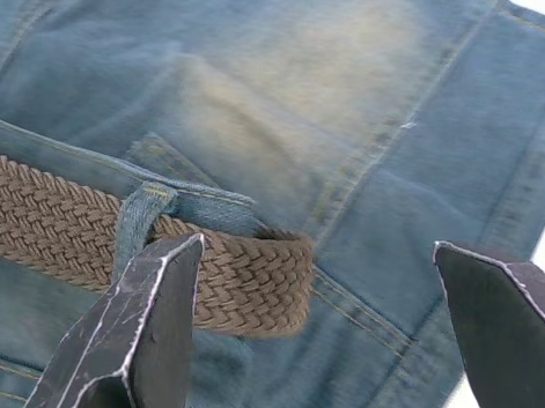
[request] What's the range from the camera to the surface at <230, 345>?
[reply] around 17.0 cm
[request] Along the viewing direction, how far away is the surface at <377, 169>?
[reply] around 21.0 cm
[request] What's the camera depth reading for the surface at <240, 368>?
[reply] around 16.8 cm
